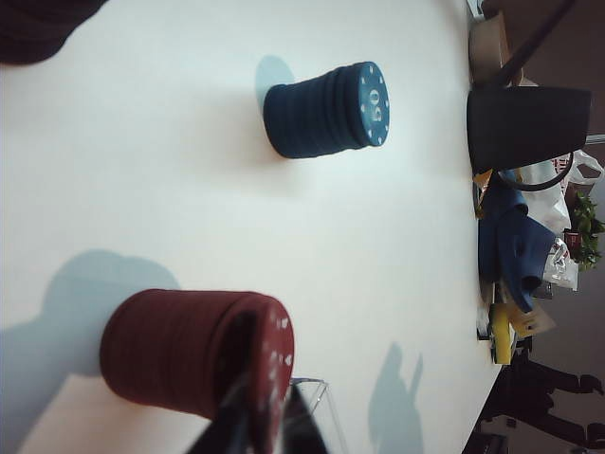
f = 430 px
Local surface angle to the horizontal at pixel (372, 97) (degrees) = 2
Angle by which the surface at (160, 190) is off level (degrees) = 0
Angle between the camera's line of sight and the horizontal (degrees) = 31
